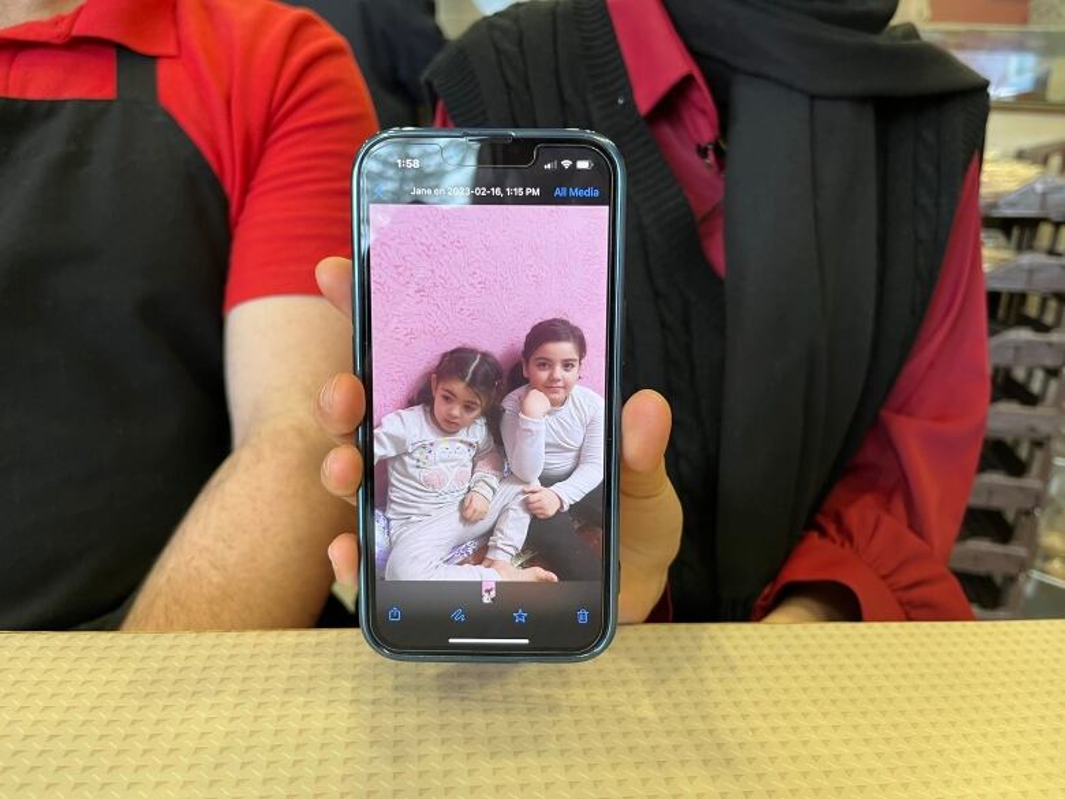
- how far away is the smartphone from the camera in this shot
- 35.5 cm or so.
- What distance separates the point at (433,492) from the camera?
- 36.1 cm.
- depth check: the point at (504,564) vs the point at (810,81), which is farther
- It would be the point at (810,81).
- How far is the point at (273,450) from me, looking through this camera?
- The camera is 49.9 cm from the point at (273,450).
